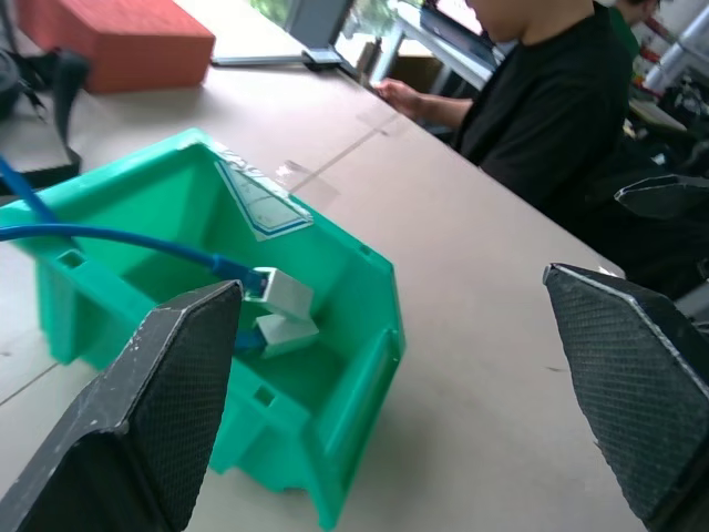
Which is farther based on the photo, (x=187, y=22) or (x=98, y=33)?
(x=187, y=22)

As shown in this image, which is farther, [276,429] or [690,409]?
[276,429]

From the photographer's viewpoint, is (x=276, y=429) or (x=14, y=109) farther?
(x=14, y=109)

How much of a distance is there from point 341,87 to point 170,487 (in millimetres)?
667

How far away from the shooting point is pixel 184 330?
7.1 cm

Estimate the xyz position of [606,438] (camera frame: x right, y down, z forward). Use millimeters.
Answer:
(45, 31, 78)

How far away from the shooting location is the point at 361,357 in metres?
0.257

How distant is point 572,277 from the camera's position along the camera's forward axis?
3.51 inches

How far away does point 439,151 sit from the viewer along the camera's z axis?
0.663m

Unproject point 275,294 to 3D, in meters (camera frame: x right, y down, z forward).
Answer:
(-0.043, 0.014, 0.237)

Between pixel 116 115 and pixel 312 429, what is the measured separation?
0.331m

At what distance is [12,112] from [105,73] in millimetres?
88

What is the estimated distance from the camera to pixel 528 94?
2.483ft

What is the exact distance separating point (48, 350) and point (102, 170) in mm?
94

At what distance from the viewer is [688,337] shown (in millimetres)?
64

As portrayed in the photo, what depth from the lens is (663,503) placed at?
0.063 metres

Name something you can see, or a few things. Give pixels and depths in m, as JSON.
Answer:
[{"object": "bin", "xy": [331, 443], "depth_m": 0.188}, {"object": "coupler", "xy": [287, 298], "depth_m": 0.247}]

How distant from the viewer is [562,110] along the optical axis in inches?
27.88
